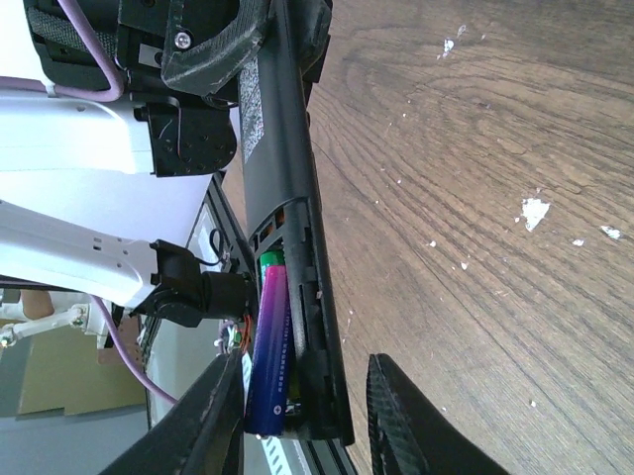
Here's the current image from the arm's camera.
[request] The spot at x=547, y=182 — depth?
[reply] 23.6 centimeters
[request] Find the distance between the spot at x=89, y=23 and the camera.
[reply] 18.9 centimeters
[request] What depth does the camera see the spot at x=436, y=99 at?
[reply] 31.8 centimeters
